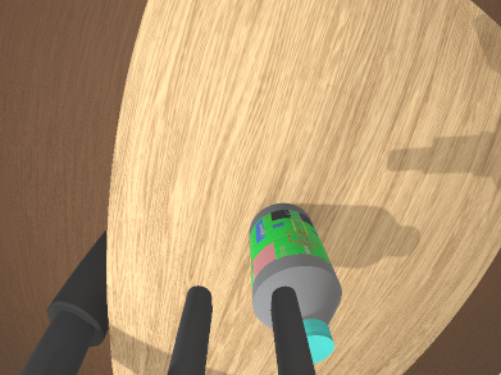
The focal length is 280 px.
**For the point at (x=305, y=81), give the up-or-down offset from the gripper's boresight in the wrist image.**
About 0.086 m up.

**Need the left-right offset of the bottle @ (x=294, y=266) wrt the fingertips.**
Around 0.032 m to the right.

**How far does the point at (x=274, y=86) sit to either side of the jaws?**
Something like 0.027 m to the right.

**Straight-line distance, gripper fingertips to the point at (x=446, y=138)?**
Looks like 0.270 m.

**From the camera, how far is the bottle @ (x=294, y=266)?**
About 0.175 m from the camera.

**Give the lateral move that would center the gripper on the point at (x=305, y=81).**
0.053 m to the right, more or less.

